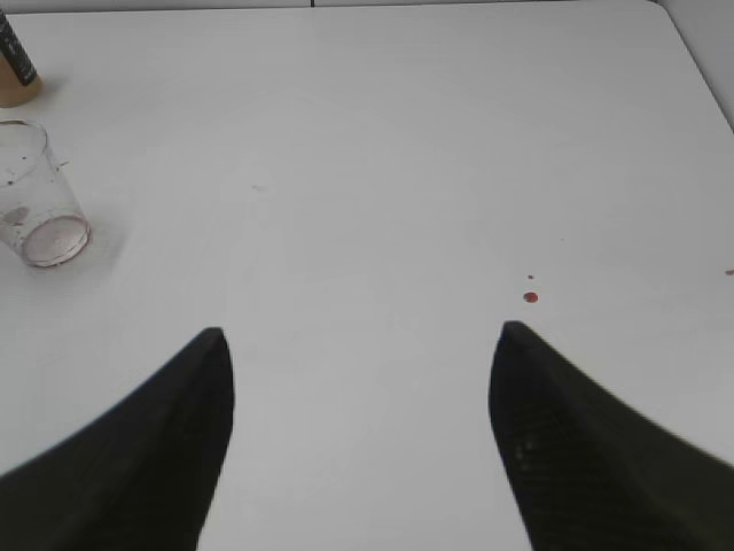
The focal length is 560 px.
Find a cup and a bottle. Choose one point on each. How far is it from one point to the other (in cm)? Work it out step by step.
Cup: at (44, 226), depth ≈ 39.2 cm
Bottle: at (18, 77), depth ≈ 52.1 cm
Difference across the image ≈ 17.3 cm
Depth difference = 52.1 − 39.2 = 12.9 cm
Straight-line distance = √(difference across the image² + depth difference²) = √(17.3² + 12.9²) = 21.6 cm
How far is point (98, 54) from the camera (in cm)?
59.2
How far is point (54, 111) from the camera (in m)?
0.536
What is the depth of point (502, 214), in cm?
43.8
